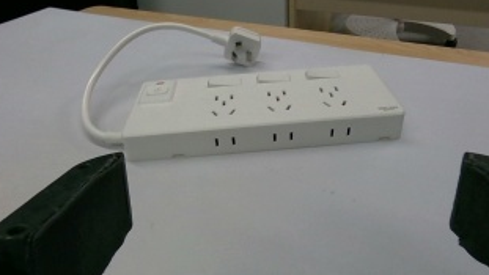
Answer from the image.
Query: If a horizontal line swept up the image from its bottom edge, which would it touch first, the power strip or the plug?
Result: the power strip
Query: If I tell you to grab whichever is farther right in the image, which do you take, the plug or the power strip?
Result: the power strip
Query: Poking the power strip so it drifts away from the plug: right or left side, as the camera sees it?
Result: left
